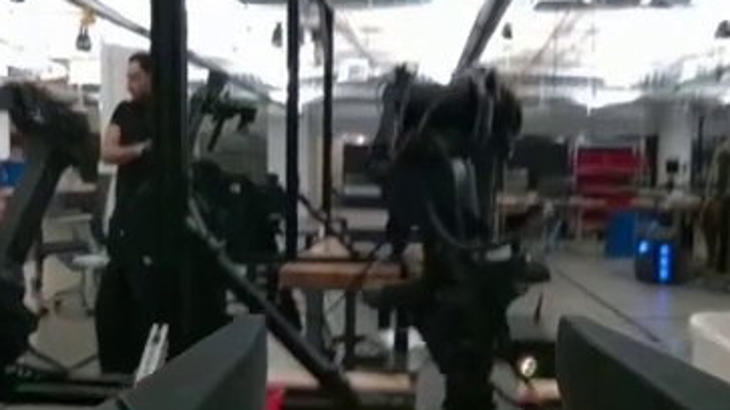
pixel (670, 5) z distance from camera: 17 feet
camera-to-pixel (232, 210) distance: 8 feet
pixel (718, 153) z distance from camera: 18 feet
